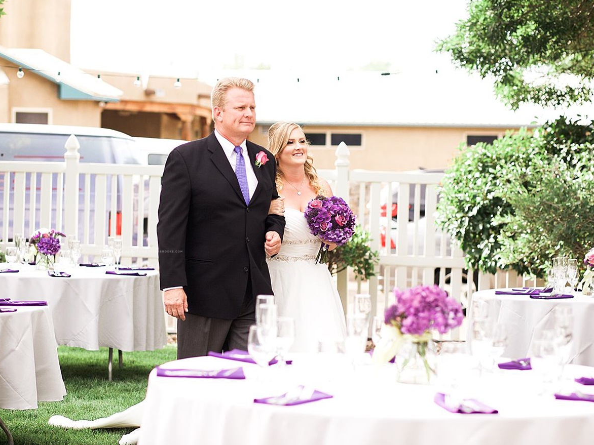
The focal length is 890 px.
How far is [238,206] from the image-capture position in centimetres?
402

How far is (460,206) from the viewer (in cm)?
871

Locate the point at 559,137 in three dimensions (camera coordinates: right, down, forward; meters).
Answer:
(2.52, -0.82, 8.54)

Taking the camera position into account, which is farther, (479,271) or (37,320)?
(479,271)

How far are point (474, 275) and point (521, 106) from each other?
9872 mm

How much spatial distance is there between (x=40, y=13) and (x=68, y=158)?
11.2 m

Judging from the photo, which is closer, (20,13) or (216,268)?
(216,268)

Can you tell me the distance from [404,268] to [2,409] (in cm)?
465

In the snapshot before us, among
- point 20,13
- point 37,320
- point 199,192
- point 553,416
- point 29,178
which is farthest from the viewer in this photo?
point 20,13

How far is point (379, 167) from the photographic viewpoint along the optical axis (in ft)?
71.9

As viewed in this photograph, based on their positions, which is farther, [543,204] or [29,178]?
[29,178]

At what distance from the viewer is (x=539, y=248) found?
7709 millimetres

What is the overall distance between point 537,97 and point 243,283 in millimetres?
6760

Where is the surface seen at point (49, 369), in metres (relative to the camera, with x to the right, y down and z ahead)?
(-1.39, 0.83, 5.02)

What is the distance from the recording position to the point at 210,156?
4.03 meters

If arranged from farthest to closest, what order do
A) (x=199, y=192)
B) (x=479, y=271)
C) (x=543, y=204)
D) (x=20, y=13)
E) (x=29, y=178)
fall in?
1. (x=20, y=13)
2. (x=29, y=178)
3. (x=479, y=271)
4. (x=543, y=204)
5. (x=199, y=192)

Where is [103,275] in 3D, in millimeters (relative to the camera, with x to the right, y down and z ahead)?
(-1477, 402, 6780)

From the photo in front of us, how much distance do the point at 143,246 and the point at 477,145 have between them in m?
3.65

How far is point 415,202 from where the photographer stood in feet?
29.8

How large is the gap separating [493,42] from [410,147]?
12894mm

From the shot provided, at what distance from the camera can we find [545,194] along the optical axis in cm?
747

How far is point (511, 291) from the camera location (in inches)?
234

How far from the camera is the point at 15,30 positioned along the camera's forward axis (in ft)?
62.5
